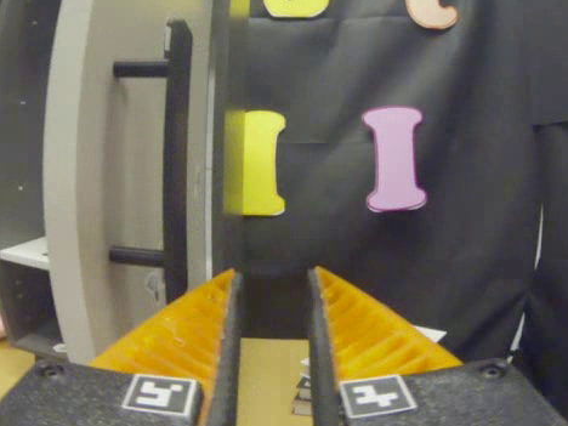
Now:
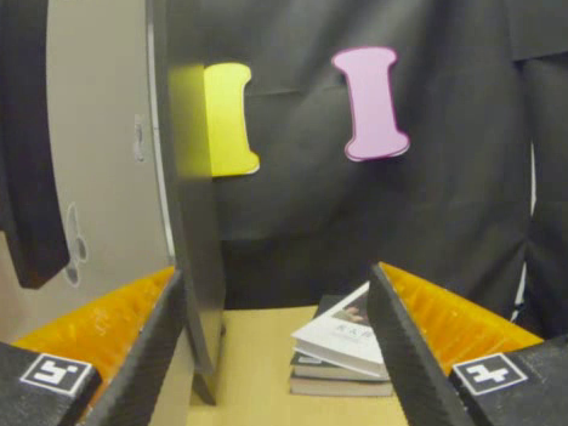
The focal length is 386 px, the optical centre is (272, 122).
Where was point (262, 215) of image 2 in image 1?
[284, 254]
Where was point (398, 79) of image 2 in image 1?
[422, 138]
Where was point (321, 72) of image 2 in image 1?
[350, 126]
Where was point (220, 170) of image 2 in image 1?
[249, 209]
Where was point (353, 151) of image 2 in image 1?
[374, 202]
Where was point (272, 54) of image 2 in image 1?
[307, 106]
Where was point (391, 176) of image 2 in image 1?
[407, 227]
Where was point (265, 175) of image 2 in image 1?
[289, 217]
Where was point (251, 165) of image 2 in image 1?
[277, 207]
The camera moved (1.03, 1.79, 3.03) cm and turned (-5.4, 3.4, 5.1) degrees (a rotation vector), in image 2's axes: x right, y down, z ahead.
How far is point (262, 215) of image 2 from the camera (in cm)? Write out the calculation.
Same point in image 1: (284, 254)
Lens distortion: too large to triangulate
Depth by eye: about 40.9 cm
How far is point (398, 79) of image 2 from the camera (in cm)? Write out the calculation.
Same point in image 1: (422, 138)
Lens distortion: too large to triangulate
Depth by eye: about 39.8 cm
